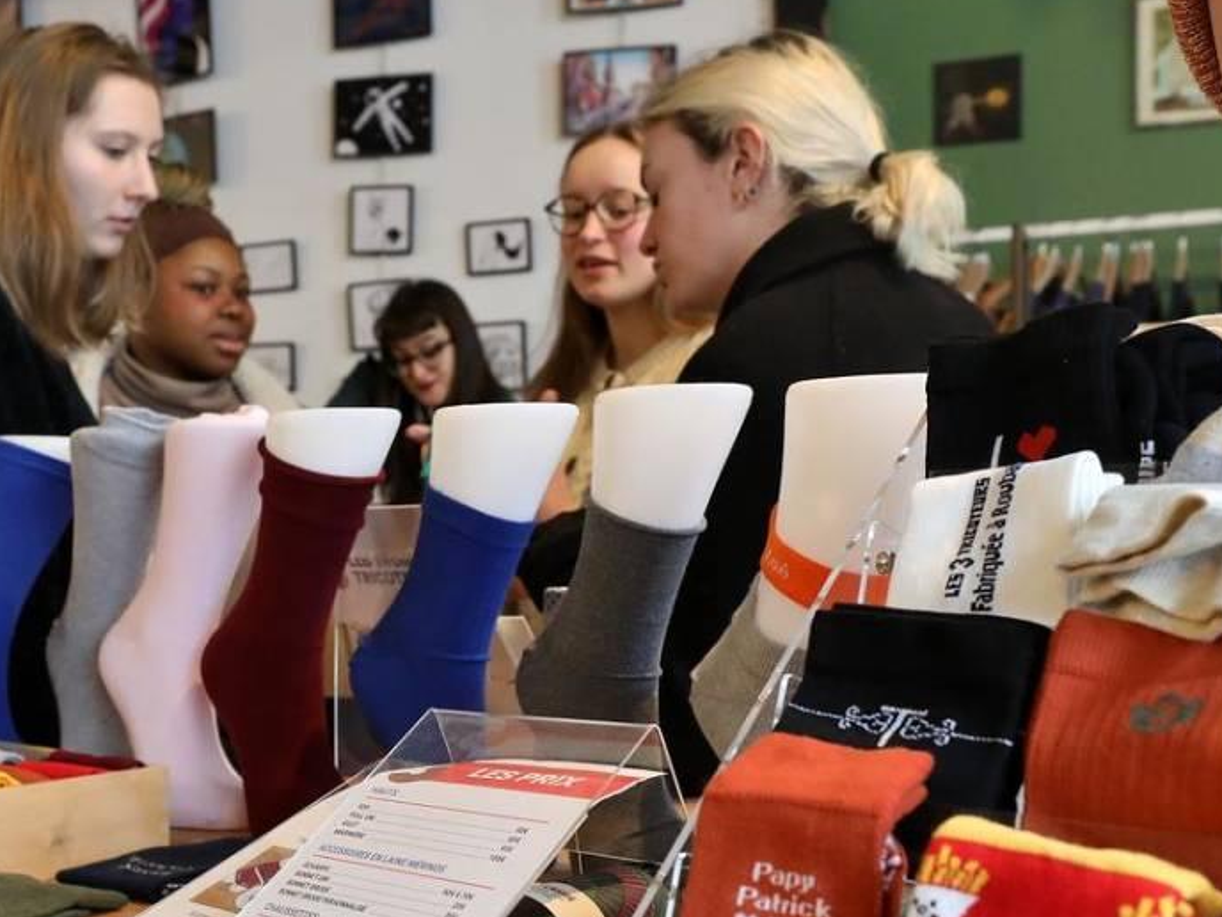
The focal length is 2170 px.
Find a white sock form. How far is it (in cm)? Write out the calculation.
Location: (185, 613)
Opposite edges: (169, 816), (206, 418)
Apparent size = √((206 - 169)² + (816 - 418)²) = 400 px
Real size ≈ 26.6 cm
Distance from the camera = focal length × real size / apparent size = 2170 × 26.6 / 400 = 144.3 cm
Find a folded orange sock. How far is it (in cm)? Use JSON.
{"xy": [785, 916], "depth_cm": 80.9}
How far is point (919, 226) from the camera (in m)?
1.732
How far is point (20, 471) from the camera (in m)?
1.565
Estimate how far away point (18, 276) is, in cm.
181.5
